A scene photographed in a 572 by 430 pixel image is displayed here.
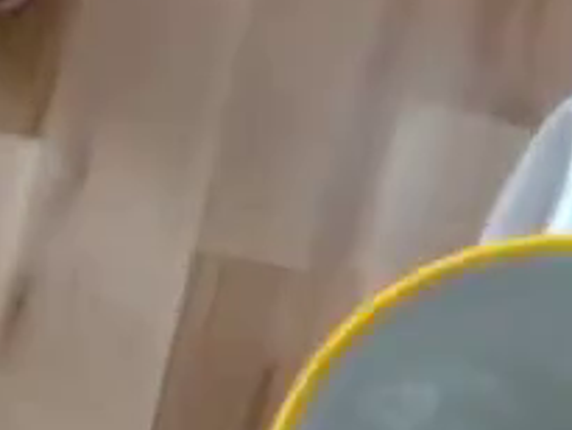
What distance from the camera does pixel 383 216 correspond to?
23.3cm

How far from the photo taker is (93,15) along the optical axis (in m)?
0.241

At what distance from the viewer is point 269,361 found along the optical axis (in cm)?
22.5

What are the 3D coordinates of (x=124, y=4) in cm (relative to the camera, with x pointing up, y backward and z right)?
(5.4, -24.2, -4.2)

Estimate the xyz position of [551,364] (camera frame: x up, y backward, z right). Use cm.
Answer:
(-2.3, -13.8, 4.0)

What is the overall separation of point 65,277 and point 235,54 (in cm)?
7.2

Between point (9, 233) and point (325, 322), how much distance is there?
0.083m

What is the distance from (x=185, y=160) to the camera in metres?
0.234

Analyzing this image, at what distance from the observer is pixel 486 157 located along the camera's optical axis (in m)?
0.238

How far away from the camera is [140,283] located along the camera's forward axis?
0.745ft

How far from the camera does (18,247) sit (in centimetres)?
22.8

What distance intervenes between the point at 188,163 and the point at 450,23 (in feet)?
0.254

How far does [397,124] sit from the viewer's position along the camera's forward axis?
0.238m

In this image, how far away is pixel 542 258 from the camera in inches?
5.07

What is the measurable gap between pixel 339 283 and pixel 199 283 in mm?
35

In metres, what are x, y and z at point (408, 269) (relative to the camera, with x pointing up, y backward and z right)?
(-0.014, -0.231, 0.031)
